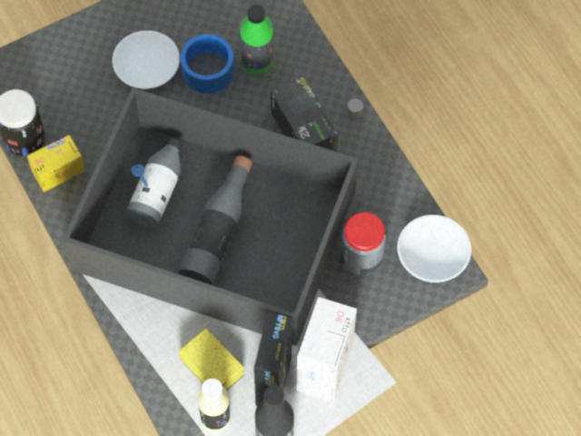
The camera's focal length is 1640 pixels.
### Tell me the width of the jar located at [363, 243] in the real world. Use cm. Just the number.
7

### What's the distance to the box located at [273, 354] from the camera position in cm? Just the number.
249

